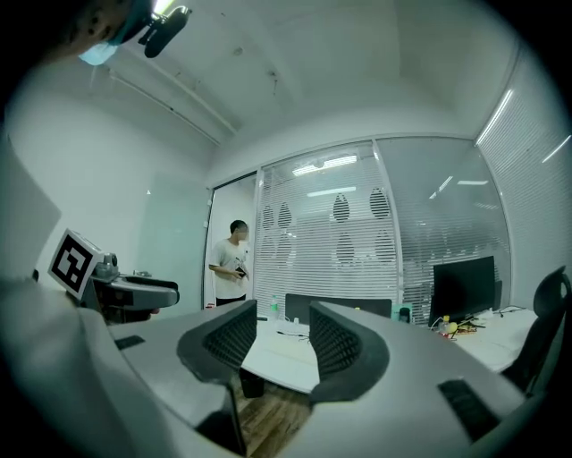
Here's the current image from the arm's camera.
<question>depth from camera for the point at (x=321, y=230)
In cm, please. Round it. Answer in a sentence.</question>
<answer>The point at (x=321, y=230) has a depth from the camera of 111 centimeters.</answer>
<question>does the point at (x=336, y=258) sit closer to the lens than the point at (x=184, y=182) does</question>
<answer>yes</answer>
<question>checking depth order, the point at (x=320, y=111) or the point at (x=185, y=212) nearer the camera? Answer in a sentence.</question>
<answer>Depth-wise, of the point at (x=320, y=111) and the point at (x=185, y=212), the nearer is the point at (x=320, y=111).</answer>
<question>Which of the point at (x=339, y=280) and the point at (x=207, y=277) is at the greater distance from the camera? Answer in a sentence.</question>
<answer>Seen from the camera, of the point at (x=339, y=280) and the point at (x=207, y=277) the further one is the point at (x=207, y=277).</answer>
